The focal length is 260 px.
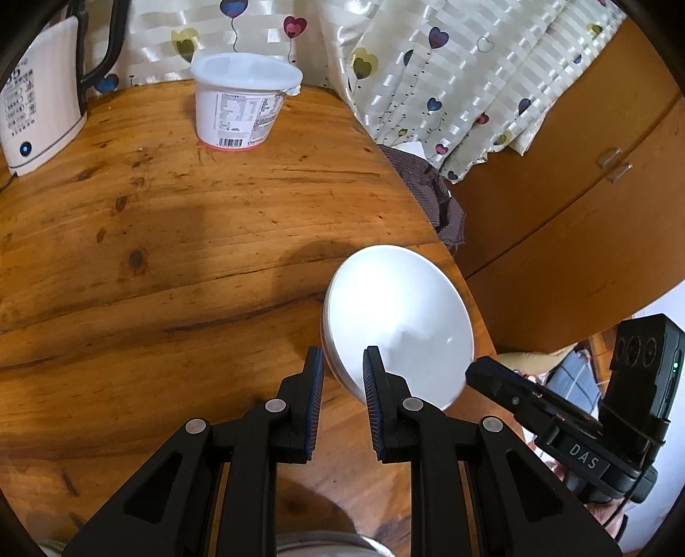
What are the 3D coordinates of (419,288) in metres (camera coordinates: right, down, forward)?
(0.055, 0.001, 0.177)

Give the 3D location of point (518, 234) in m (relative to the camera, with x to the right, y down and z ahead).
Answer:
(0.597, -0.176, 0.722)

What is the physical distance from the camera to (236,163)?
23.6 centimetres

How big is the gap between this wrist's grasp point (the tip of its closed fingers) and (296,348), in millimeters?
62

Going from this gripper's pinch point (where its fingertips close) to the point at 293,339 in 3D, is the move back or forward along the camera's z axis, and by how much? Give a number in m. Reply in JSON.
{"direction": "forward", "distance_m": 0.055}

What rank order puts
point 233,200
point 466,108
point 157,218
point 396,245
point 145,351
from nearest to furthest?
point 145,351
point 157,218
point 233,200
point 396,245
point 466,108

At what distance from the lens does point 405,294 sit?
177 millimetres

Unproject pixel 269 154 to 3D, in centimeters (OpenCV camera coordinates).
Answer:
(-7.9, -14.7, 26.0)

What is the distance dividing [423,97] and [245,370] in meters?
0.786

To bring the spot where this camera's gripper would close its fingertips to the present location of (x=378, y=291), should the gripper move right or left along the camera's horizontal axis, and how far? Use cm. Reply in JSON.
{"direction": "right", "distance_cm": 2.5}

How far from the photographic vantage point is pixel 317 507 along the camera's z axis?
13.5 centimetres

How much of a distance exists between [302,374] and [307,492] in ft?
0.373

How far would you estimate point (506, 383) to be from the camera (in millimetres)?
129

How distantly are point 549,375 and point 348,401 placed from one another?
1.008 m

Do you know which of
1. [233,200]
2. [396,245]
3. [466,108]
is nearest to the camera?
[233,200]

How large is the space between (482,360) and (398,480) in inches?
4.55

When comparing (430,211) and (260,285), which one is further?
(430,211)

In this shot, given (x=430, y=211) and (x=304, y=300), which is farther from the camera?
(x=430, y=211)

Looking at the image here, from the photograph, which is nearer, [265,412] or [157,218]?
[265,412]

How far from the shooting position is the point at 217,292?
176 millimetres

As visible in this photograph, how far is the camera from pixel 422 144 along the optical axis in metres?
0.745

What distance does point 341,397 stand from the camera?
180mm

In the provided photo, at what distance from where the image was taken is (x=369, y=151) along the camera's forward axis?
346mm

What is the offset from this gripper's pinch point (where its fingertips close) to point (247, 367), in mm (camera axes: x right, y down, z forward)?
(-62, 19, 33)

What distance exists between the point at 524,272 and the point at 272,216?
859mm

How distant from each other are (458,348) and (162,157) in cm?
31.8

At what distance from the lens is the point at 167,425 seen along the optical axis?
123 mm
